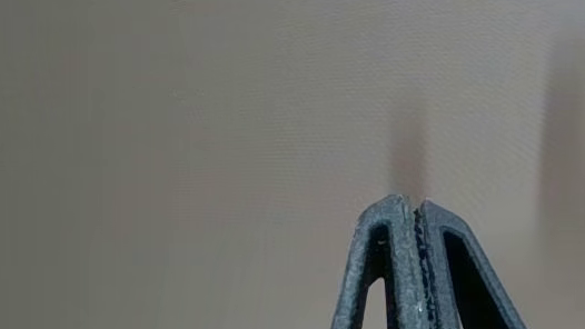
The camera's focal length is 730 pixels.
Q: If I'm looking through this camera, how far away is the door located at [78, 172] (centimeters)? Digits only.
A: 49.5
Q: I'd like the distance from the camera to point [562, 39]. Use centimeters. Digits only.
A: 49.5
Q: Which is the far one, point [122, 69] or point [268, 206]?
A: point [268, 206]
